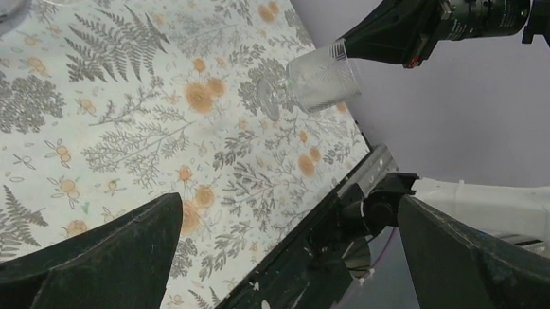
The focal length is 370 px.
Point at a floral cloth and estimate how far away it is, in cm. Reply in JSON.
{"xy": [127, 101], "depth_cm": 43.4}
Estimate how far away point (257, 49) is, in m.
0.653
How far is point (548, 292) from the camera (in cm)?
6.2
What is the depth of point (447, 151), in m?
0.803
